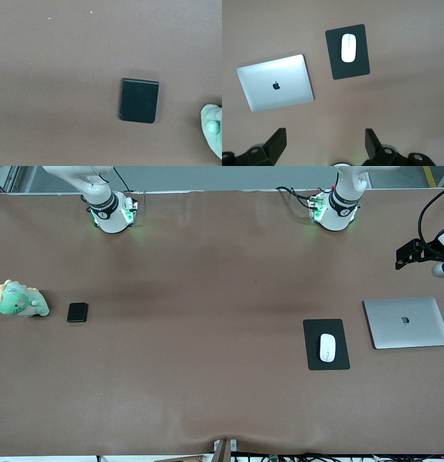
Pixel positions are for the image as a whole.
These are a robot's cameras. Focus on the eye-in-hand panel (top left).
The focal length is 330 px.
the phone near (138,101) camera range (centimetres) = 65.2
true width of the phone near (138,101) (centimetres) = 7.2
